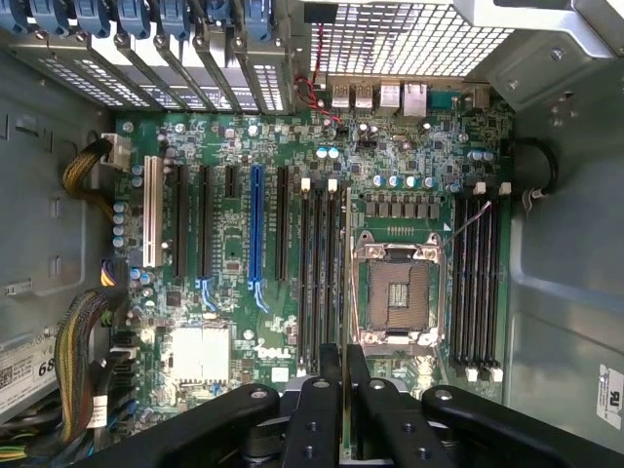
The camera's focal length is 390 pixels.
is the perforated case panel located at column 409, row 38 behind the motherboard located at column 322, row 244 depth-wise no
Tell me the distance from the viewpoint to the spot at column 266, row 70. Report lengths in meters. 0.220
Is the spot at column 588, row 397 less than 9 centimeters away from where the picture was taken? no
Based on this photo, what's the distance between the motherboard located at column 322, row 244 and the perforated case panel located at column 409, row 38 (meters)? 0.158
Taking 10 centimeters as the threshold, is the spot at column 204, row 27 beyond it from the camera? yes
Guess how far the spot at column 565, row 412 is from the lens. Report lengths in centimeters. 24.3
